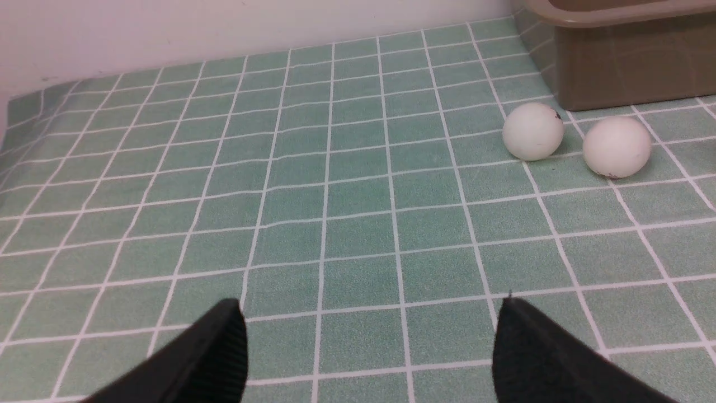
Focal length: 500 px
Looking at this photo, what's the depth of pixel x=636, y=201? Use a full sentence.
The range from the camera to pixel x=636, y=201 is 12.8 inches.
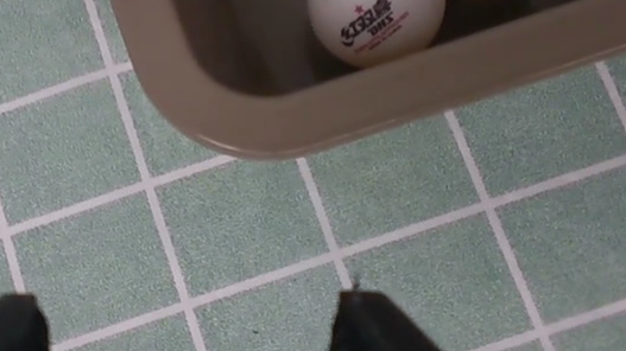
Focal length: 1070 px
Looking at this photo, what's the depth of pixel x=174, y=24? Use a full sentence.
The range from the camera to pixel x=174, y=24 is 9.8 inches.
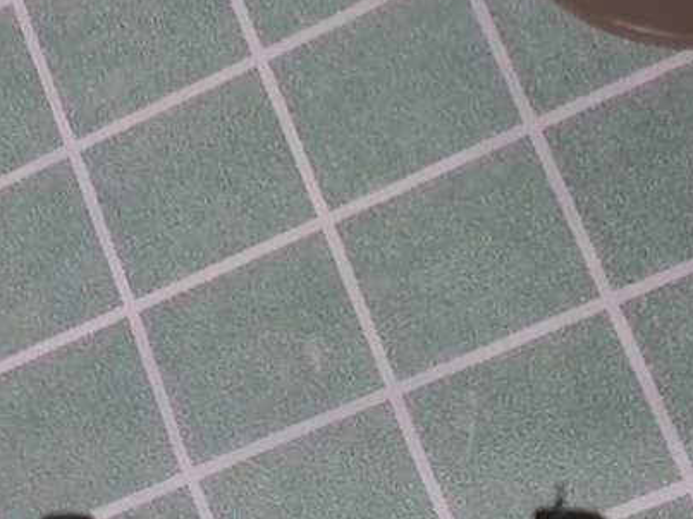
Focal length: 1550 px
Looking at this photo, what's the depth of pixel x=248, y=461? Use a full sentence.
The range from the camera to pixel x=248, y=461 is 12.9 inches.
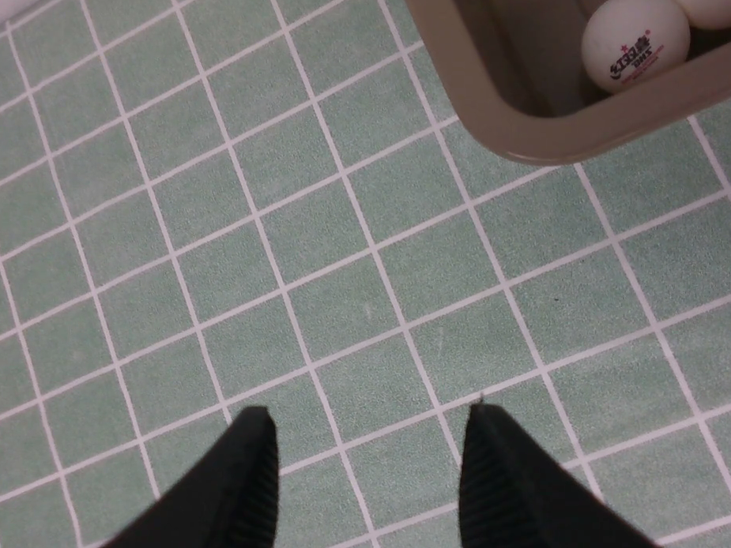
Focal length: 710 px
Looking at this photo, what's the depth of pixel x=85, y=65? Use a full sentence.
The range from the camera to pixel x=85, y=65 is 14.9 inches.
